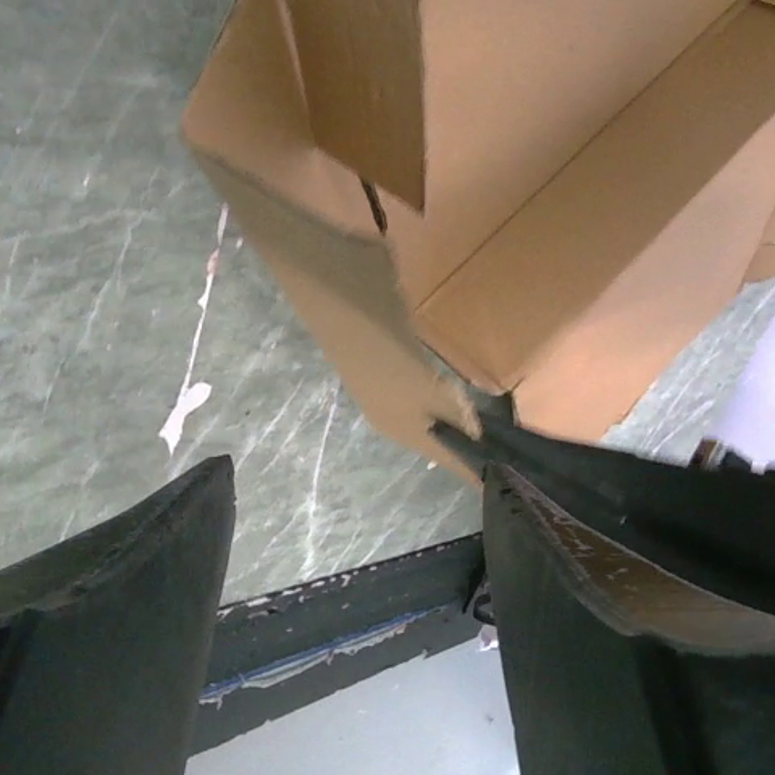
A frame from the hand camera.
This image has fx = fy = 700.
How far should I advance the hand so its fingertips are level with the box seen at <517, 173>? It's 0.193 meters.
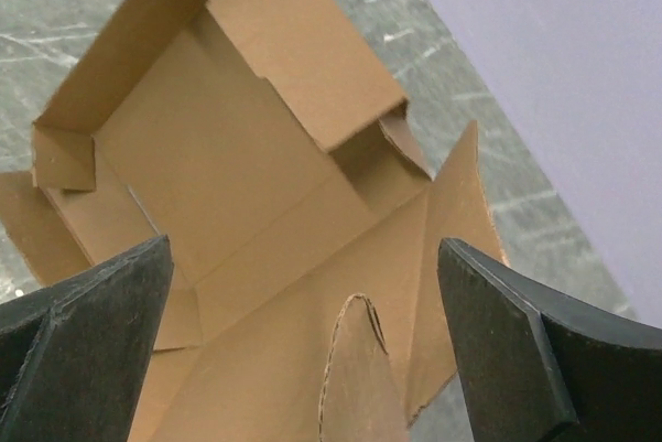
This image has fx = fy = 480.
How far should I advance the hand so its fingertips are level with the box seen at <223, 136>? It's 0.210 meters.
